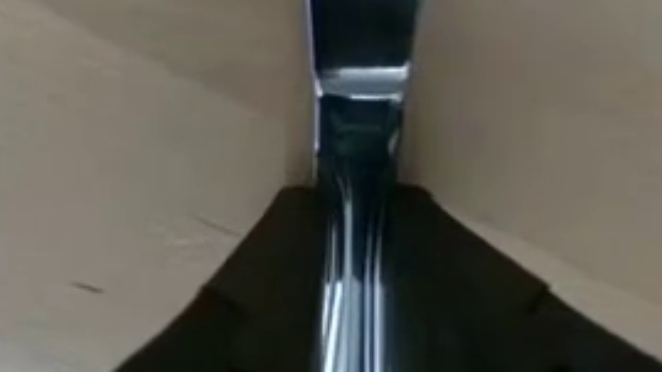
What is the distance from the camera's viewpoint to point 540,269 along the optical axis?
0.115m

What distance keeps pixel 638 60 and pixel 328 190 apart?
0.043 m

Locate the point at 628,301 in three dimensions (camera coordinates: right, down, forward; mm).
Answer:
(42, 16, 119)

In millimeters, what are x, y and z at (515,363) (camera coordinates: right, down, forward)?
(14, 13, 63)

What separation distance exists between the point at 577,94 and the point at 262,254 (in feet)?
0.159

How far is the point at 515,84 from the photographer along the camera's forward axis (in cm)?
10.2

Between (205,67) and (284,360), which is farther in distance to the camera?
(205,67)

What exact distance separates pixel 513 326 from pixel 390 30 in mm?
42

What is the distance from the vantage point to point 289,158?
103 millimetres

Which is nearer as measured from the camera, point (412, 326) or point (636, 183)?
point (412, 326)

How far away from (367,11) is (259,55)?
0.014 m

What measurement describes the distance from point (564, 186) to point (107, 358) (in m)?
0.068

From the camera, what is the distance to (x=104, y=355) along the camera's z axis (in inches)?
4.50

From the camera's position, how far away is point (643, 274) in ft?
0.384

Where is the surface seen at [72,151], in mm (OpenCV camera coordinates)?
(-33, -4, 100)

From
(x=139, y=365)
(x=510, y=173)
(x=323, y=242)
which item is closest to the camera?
(x=139, y=365)

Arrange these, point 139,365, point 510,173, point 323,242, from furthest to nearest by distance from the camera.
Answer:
point 510,173 > point 323,242 > point 139,365

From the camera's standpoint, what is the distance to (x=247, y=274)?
77 mm

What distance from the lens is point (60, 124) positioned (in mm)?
98

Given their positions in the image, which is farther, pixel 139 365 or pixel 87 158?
pixel 87 158

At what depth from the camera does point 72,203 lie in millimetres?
103

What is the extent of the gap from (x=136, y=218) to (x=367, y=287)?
0.032 meters

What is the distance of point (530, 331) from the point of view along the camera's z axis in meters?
0.067
